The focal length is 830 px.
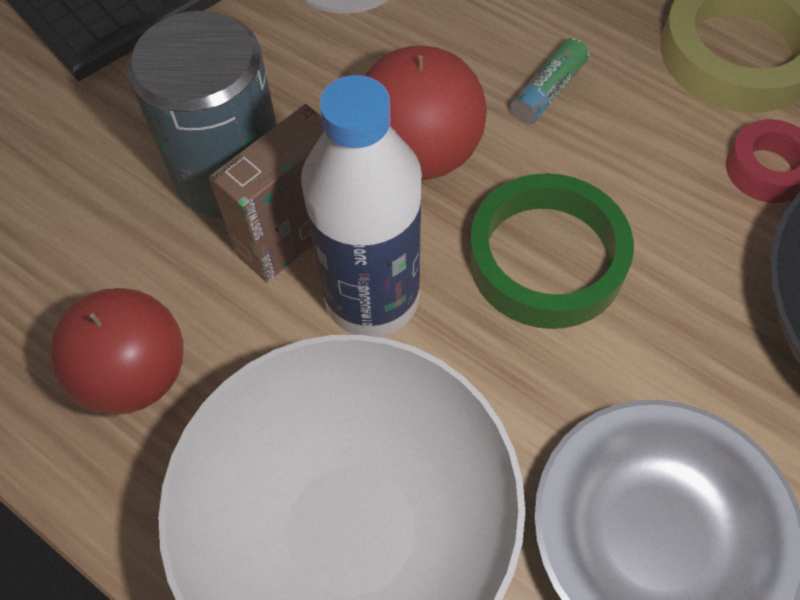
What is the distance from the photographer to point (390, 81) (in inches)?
19.37

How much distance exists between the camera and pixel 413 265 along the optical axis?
1.475 ft

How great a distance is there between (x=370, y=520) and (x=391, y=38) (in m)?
0.353

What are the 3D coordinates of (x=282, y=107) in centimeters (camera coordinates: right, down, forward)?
(-8.2, -13.4, 58.0)

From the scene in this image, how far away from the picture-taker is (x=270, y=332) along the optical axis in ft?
1.631

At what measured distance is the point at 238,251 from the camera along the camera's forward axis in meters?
0.511

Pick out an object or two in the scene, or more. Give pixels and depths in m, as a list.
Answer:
- can [200, 97]: 0.441 m
- box [269, 194]: 0.452 m

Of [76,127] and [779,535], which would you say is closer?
[779,535]

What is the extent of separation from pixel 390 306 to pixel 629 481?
0.161 metres

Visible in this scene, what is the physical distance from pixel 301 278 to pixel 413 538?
0.569ft

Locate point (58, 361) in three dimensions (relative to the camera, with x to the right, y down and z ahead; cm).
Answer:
(-17.7, 3.2, 43.1)

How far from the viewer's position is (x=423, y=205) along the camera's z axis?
0.539m

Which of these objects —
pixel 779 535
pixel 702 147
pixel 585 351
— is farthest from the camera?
pixel 702 147

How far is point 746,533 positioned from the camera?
1.408ft

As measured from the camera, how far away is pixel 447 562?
0.420 meters

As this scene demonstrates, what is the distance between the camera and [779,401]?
47.2 cm

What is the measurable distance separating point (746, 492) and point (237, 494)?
0.871 feet

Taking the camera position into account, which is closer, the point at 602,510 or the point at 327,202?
the point at 327,202
